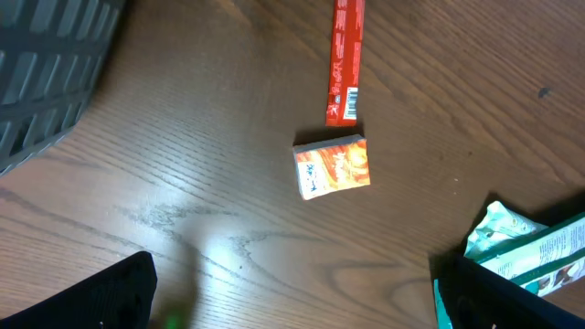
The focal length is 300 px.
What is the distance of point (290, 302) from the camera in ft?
1.22

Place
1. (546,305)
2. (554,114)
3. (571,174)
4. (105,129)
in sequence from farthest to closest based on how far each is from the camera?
(571,174) > (554,114) > (105,129) > (546,305)

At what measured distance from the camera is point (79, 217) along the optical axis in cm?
29.8

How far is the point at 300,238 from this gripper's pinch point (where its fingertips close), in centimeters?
25.9

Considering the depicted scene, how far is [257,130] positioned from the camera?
0.30m

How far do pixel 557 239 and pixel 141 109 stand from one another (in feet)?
1.67

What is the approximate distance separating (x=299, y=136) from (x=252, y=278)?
17.7 centimetres

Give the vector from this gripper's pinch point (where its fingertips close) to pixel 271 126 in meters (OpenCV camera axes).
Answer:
(-0.023, -0.073, 0.211)

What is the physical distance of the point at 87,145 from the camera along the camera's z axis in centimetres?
28.1

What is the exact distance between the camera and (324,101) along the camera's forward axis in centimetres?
30.8

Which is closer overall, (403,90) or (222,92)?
(222,92)

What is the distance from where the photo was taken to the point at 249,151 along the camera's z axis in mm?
309

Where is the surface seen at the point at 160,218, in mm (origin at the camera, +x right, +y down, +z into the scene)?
(-142, 57, 313)

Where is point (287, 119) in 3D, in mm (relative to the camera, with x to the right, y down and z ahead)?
(-8, -47, 307)

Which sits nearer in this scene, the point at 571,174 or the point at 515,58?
the point at 515,58

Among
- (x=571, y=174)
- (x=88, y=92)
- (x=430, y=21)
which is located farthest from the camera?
(x=571, y=174)

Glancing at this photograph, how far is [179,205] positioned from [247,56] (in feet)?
0.55

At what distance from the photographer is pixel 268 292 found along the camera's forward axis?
361 millimetres

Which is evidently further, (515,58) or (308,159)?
(515,58)

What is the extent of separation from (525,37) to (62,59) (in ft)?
1.43

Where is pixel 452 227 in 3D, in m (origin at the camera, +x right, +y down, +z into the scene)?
(0.205, 0.081, 0.382)

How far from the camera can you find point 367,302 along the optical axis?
392mm

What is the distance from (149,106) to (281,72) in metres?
0.13

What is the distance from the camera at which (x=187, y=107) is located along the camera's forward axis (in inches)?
11.29

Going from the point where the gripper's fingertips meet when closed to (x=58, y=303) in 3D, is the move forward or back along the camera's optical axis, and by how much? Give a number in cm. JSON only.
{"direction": "back", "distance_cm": 3.3}

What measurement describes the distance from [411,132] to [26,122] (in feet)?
1.09

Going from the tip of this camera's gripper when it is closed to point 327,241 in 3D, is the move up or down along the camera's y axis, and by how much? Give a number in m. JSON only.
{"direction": "down", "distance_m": 0.059}
